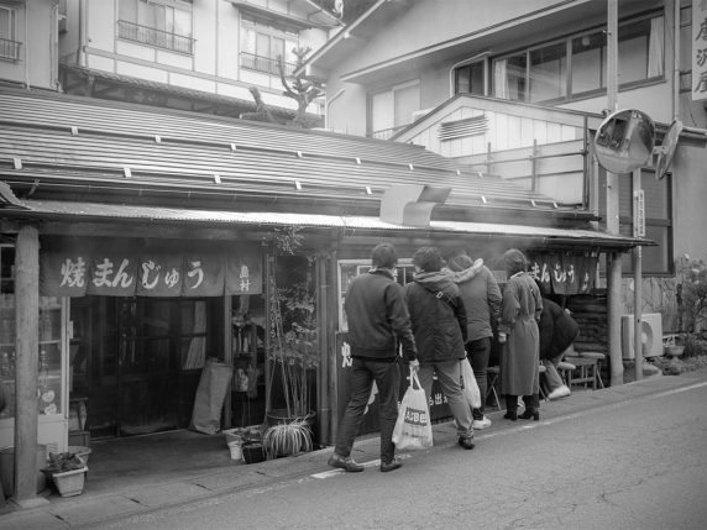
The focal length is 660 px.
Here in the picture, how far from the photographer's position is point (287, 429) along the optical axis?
7.94 m

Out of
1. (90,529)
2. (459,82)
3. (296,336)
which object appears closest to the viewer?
(90,529)

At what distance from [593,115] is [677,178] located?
319 centimetres

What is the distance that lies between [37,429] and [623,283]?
11.7 metres

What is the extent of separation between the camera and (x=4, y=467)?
21.2 ft

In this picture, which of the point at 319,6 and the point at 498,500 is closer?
the point at 498,500

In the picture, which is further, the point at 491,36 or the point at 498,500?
the point at 491,36

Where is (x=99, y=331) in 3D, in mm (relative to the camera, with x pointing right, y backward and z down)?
(-3613, -9332, 950)

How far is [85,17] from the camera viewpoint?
73.6ft

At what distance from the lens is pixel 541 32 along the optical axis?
17.2 metres

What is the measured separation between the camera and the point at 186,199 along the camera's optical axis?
8.29m

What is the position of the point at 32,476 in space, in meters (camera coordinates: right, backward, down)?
(-3.04, -6.22, 2.01)

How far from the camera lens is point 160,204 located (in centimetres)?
808

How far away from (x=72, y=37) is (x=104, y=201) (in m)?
18.0

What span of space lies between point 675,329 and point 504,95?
7.57 m

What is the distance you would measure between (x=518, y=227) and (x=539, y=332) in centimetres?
215

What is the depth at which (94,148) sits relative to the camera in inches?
352

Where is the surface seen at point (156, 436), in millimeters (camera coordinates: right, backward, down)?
(-2879, -9588, 2509)

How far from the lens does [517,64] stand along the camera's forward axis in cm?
1799

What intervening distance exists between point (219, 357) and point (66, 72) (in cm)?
1656

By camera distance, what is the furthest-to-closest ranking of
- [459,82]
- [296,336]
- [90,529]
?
[459,82] → [296,336] → [90,529]

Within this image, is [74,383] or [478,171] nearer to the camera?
[74,383]

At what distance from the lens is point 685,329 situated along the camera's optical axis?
49.3ft
